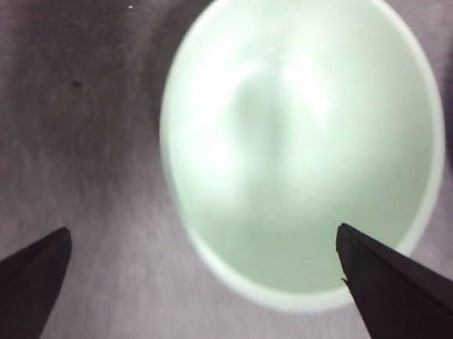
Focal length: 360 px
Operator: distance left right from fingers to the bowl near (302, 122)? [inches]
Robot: Just about 2.2 inches right.
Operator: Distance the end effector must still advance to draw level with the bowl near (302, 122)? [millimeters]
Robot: It's 99 millimeters.
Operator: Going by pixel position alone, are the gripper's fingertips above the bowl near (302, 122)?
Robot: No.
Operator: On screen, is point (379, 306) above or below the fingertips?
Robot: In the picture, point (379, 306) is below the fingertips.
